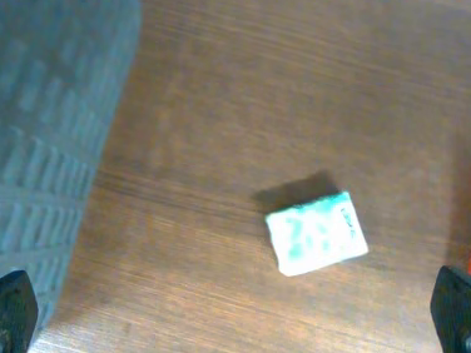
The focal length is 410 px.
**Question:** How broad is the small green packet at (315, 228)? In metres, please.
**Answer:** 0.05 m

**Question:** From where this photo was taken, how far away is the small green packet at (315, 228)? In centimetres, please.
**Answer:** 34 cm

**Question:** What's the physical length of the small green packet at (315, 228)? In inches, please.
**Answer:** 3 in

